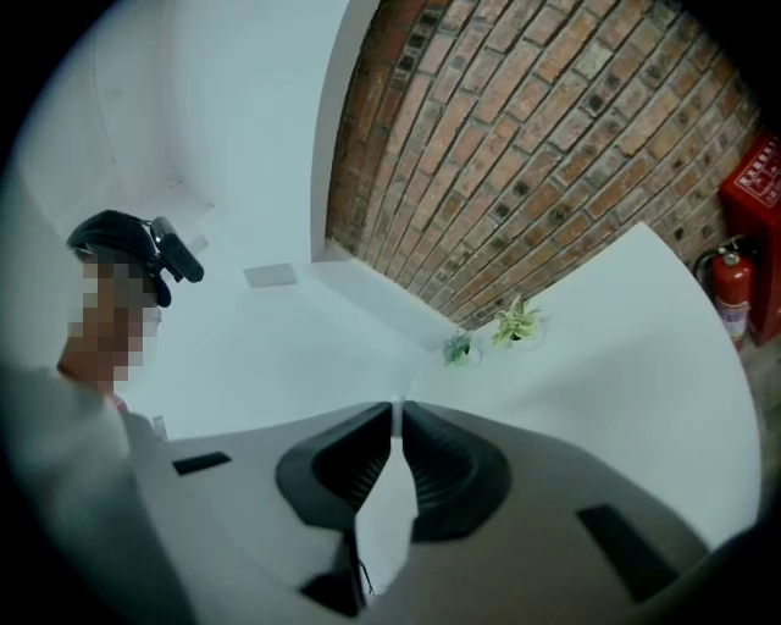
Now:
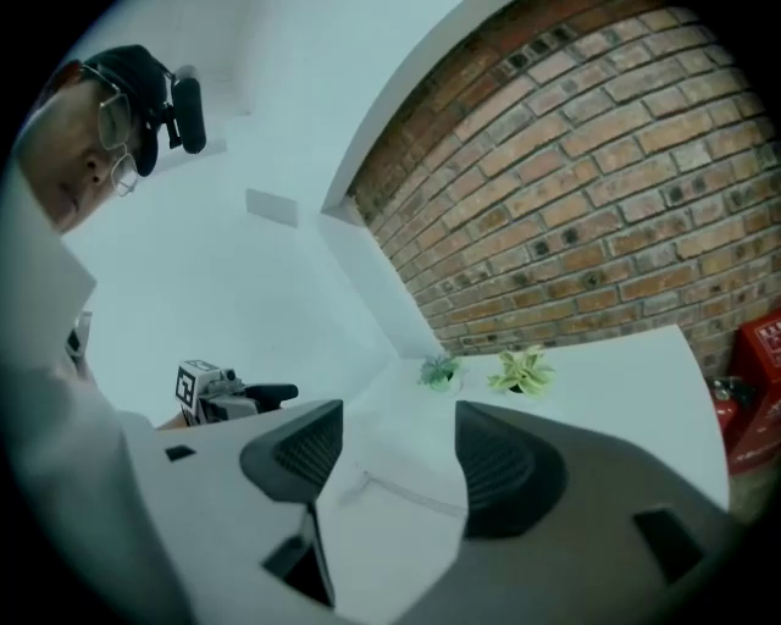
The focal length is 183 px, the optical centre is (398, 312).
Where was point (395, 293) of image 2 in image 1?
[402, 300]
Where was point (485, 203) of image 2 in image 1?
[438, 196]
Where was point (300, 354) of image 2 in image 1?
[345, 384]
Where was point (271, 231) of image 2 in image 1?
[278, 294]
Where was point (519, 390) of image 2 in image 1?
[517, 337]
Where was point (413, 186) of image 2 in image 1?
[376, 209]
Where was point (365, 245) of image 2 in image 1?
[360, 272]
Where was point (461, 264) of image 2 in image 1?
[444, 253]
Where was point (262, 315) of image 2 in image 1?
[302, 364]
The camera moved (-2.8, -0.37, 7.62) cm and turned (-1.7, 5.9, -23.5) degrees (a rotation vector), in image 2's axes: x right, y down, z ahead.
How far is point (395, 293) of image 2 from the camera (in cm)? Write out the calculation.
Same point in image 1: (402, 300)
Lens distortion: small
Corrected for the turn = (402, 300) rotated by (1.7, -5.9, 23.5) degrees = (389, 293)
Shift in x = 389 - 395 = -6 px, too small to triangulate
Depth by eye ≈ 75.5 cm
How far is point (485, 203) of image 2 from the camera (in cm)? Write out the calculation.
Same point in image 1: (438, 196)
Lens distortion: too large to triangulate
Depth by eye ≈ 41.3 cm
